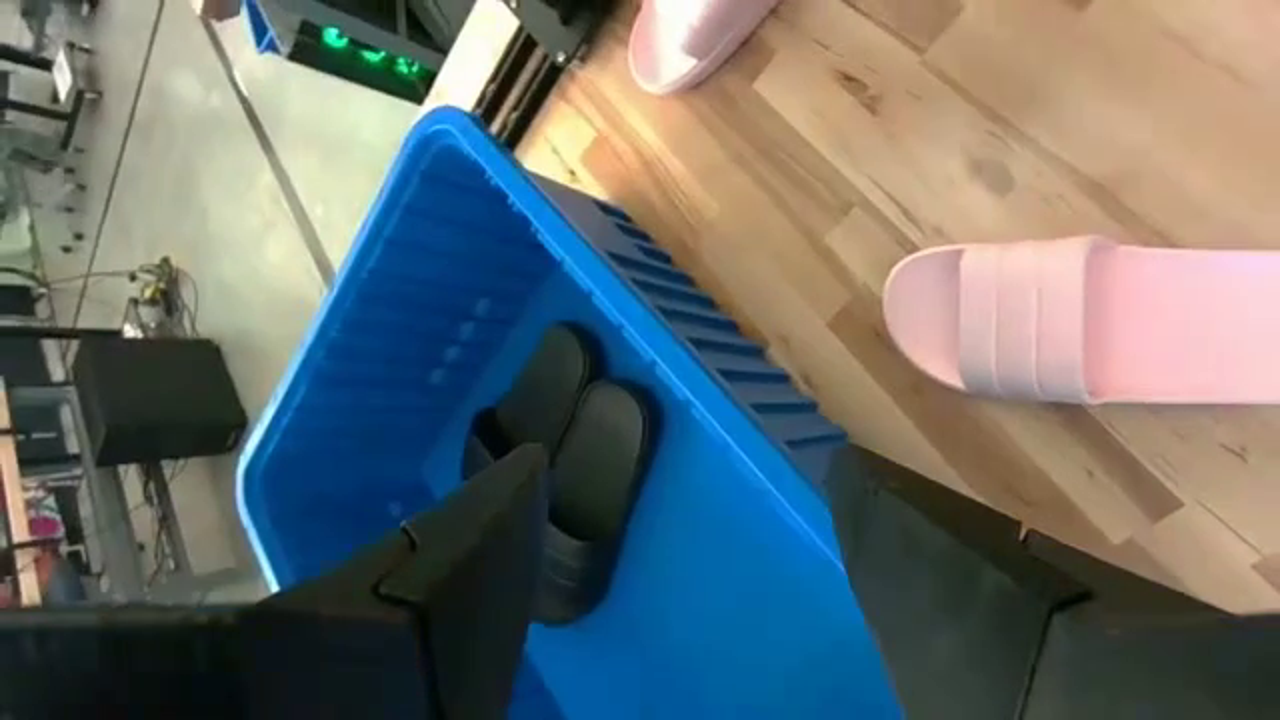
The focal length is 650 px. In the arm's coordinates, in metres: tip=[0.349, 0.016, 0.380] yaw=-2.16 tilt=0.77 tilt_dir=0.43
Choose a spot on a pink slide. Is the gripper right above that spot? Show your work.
Pink slide: at (1077, 319)
Spot straight below the gripper: (1056, 407)
Offset right in the picture ≈ 0.019 m
Offset up in the picture ≈ 0.050 m
Picture right, in the arm's axes = (cos(yaw), sin(yaw)) = (cos(-2.16), sin(-2.16)) = (-0.556, -0.831)
Picture up, in the arm's axes = (-sin(yaw), cos(yaw)) = (0.831, -0.556)
Move = offset right × picture right + offset up × picture up = 0.019 × (-0.556, -0.831) + 0.050 × (0.831, -0.556) = (0.031, -0.044) m
Target = tip + move = (0.349, 0.016) + (0.031, -0.044) = (0.380, -0.028) m
Length of the move = √(0.031² + (-0.044)²) = 0.054 m
Lined up (within 0.02 m)? 0.054 ≥ 0.02, so no
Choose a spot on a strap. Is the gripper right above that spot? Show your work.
Strap: at (1025, 279)
Spot straight below the gripper: (1056, 407)
Offset right in the picture ≈ -0.007 m
Offset up in the picture ≈ 0.075 m
Picture right, in the arm's axes = (cos(yaw), sin(yaw)) = (cos(-2.16), sin(-2.16)) = (-0.556, -0.831)
Picture up, in the arm's axes = (-sin(yaw), cos(yaw)) = (0.831, -0.556)
Move = offset right × picture right + offset up × picture up = -0.007 × (-0.556, -0.831) + 0.075 × (0.831, -0.556) = (0.066, -0.036) m
Target = tip + move = (0.349, 0.016) + (0.066, -0.036) = (0.415, -0.020) m
Length of the move = √(0.066² + (-0.036)²) = 0.075 m
Lined up (within 0.02 m)? 0.075 ≥ 0.02, so no
